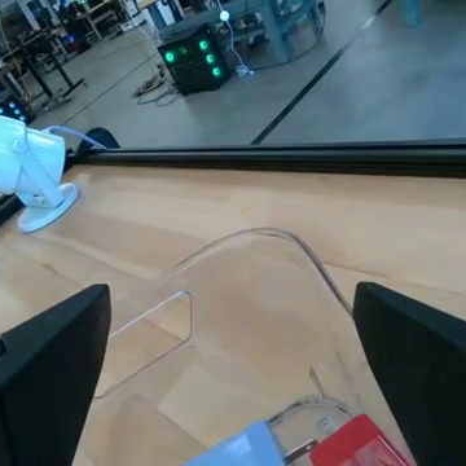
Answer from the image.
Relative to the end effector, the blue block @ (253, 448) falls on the right.
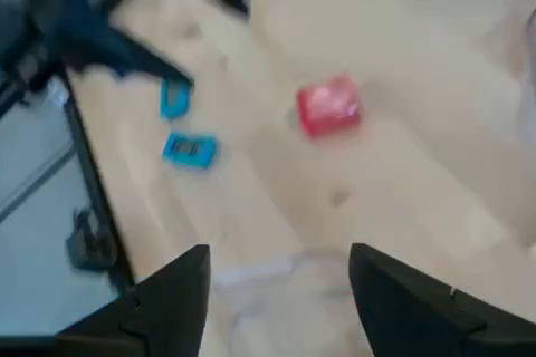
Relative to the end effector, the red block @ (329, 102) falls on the right.
